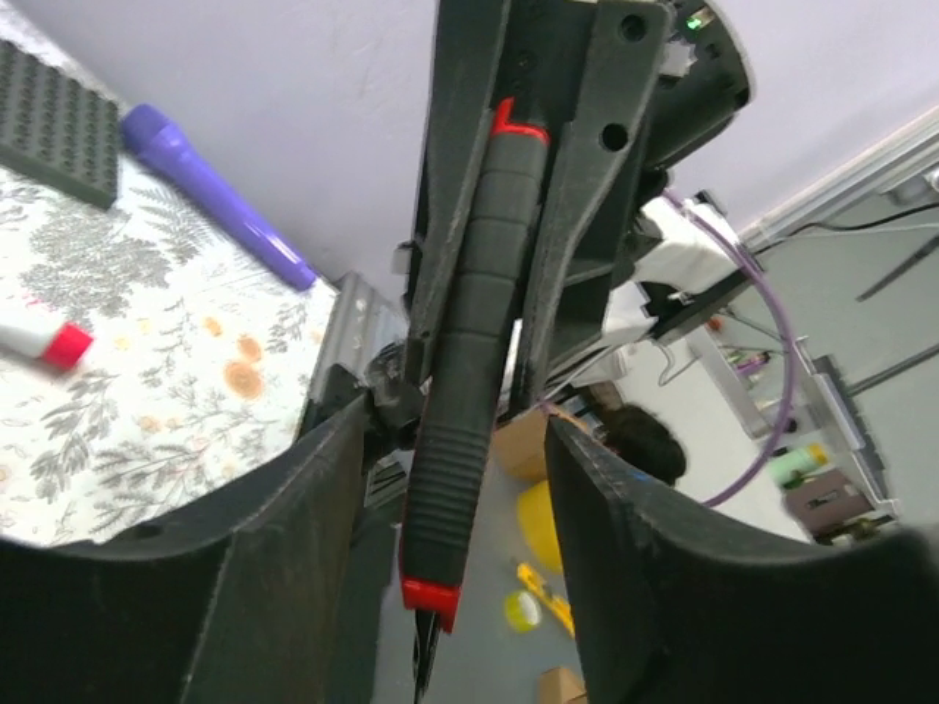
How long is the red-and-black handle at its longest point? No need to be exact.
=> 12 cm
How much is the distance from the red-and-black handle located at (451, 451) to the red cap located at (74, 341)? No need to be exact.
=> 34 cm
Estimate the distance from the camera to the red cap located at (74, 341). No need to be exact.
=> 36 cm
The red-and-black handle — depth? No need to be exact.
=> 13 cm
